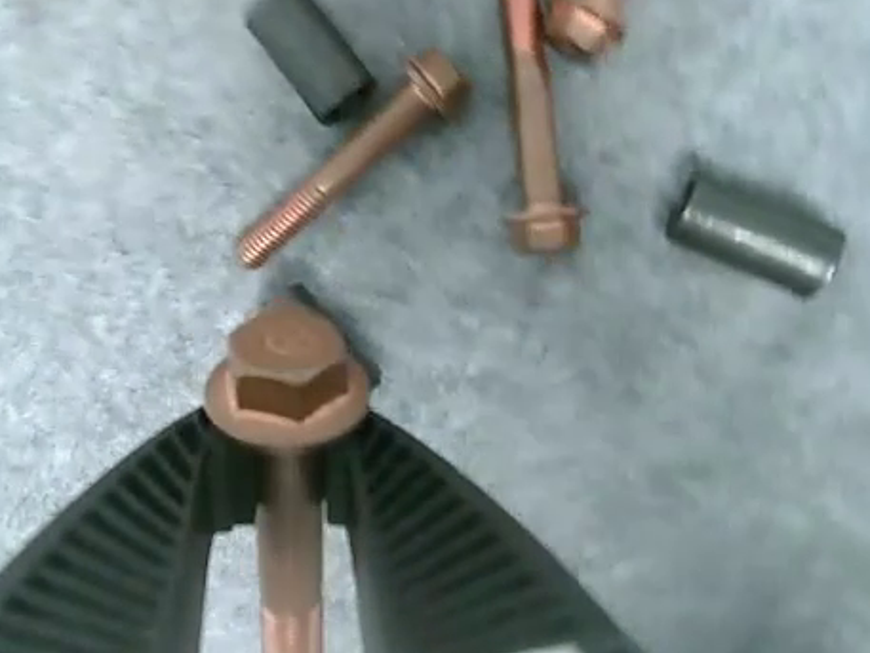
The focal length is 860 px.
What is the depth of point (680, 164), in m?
0.19
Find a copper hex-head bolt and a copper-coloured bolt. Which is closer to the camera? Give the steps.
Copper hex-head bolt: pixel (435, 92), depth ≈ 17.8 cm
Copper-coloured bolt: pixel (286, 395), depth ≈ 11.4 cm
Compare the depths: 11.4 < 17.8
Answer: copper-coloured bolt
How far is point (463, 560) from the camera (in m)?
0.09
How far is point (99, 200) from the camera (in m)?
0.21
